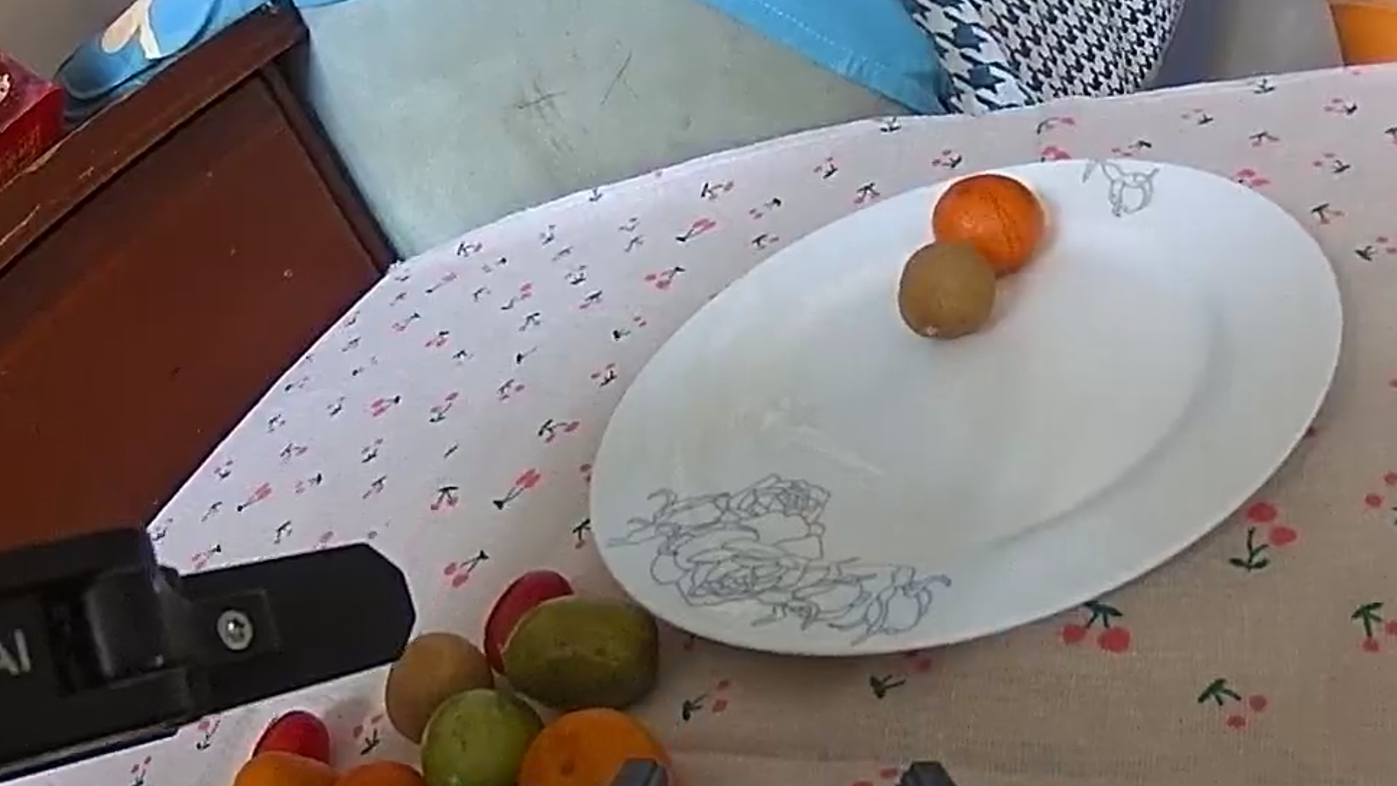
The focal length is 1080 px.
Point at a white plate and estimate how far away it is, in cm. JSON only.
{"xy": [806, 471], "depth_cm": 27.7}
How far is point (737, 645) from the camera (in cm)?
22.4
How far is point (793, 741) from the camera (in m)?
0.217
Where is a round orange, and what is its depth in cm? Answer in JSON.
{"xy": [984, 211], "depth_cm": 30.0}
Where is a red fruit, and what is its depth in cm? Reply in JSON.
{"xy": [293, 733], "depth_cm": 26.4}
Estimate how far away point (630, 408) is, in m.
0.321
